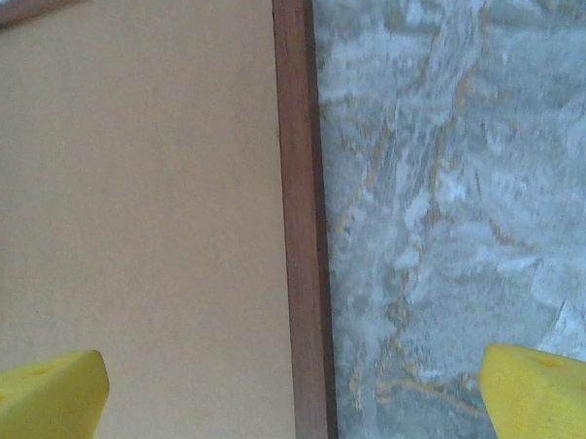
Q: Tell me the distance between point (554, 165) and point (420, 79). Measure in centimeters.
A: 6.5
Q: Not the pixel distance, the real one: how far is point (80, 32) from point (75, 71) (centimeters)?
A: 2.6
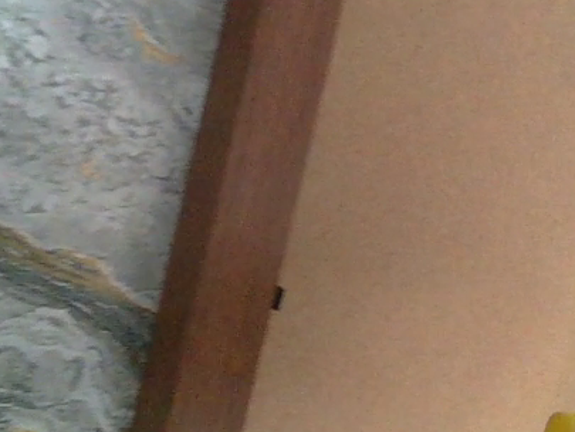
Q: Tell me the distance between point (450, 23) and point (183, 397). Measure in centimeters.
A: 10.1
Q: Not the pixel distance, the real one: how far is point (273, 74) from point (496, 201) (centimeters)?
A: 8.1
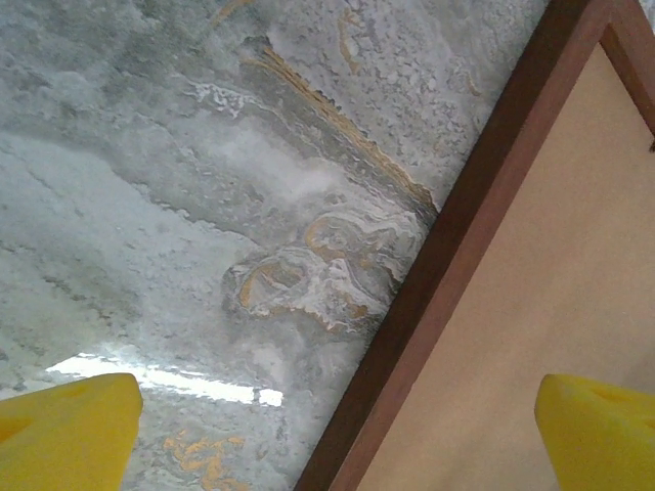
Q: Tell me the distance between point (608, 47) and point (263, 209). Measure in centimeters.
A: 15.3
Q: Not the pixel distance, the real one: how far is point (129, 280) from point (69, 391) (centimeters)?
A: 3.1
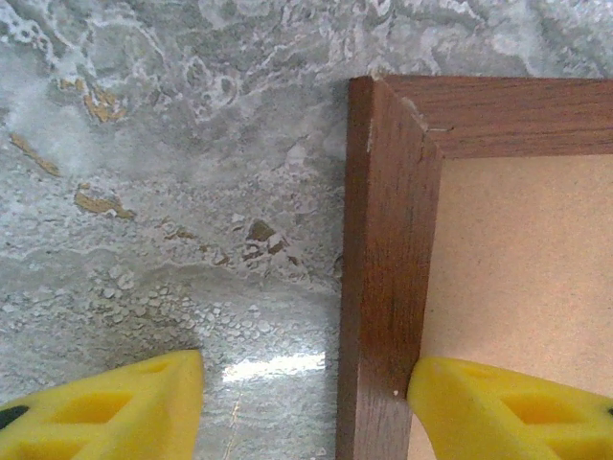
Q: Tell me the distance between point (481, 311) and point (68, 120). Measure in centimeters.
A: 10.2
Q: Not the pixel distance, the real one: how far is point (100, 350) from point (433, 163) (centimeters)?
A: 8.5
